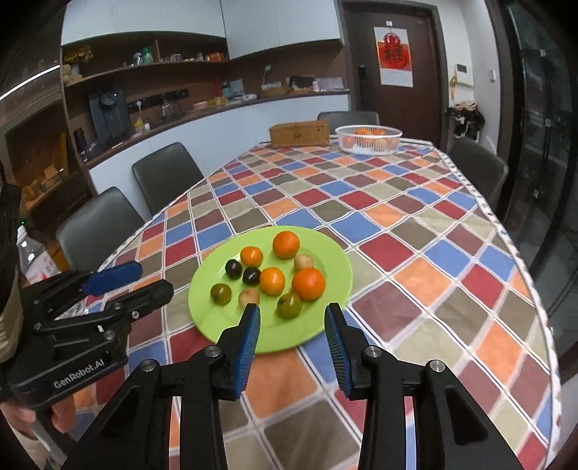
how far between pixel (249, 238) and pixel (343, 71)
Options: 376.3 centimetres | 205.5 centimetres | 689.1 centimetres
205.5 centimetres
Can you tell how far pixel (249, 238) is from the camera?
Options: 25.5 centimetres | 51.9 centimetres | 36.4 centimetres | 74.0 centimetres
36.4 centimetres
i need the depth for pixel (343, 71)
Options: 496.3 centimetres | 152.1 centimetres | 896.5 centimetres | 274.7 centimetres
152.1 centimetres
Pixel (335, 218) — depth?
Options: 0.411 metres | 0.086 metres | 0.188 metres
0.411 metres
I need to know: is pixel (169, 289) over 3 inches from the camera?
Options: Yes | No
Yes
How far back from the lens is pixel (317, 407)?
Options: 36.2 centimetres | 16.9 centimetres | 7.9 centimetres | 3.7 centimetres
16.9 centimetres
